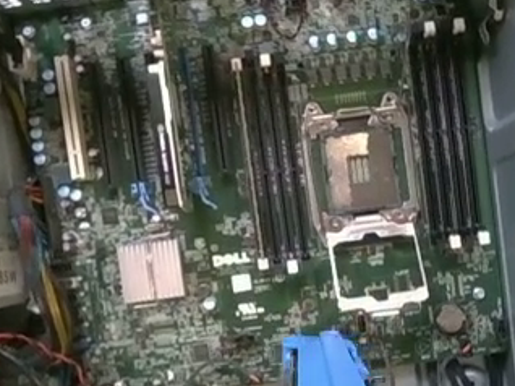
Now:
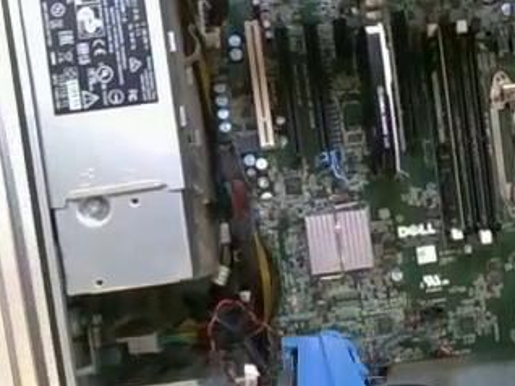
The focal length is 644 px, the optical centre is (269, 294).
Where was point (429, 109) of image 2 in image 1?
[241, 140]
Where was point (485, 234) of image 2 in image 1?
[291, 264]
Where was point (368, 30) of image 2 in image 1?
[150, 68]
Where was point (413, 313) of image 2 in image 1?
[229, 341]
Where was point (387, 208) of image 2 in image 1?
[203, 237]
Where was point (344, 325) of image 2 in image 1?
[162, 352]
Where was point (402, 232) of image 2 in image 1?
[217, 261]
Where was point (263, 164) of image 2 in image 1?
[78, 195]
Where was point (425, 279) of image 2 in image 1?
[240, 307]
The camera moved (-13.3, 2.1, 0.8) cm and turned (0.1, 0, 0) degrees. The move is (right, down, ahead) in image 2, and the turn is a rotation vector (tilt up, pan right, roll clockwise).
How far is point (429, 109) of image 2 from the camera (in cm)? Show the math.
Same point in image 1: (241, 140)
Lens distortion: small
Without the rotation = (241, 140) rotated by (-0.1, 0, 0) degrees = (241, 141)
Parallax in x = 241 - 429 = -188 px
Pixels from centre = 241 - 269 = -28 px
Depth = (focal length * move right - pixels from centre * move ahead) / parallax = (644 * (-13.3) - (-28) * 0.8) / (-188) = (-8565.2 - (-22.4)) / (-188) = -8542.8 / (-188) = 45.4 cm
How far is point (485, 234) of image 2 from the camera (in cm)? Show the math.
Same point in image 1: (291, 264)
Lens distortion: small
Without the rotation = (291, 264) rotated by (-0.1, 0, 0) degrees = (291, 265)
Parallax in x = 291 - 485 = -194 px
Pixels from centre = 291 - 269 = 22 px
Depth = (focal length * move right - pixels from centre * move ahead) / parallax = (644 * (-13.3) - 22 * 0.8) / (-194) = (-8565.2 - 17.6) / (-194) = -8582.8 / (-194) = 44.2 cm
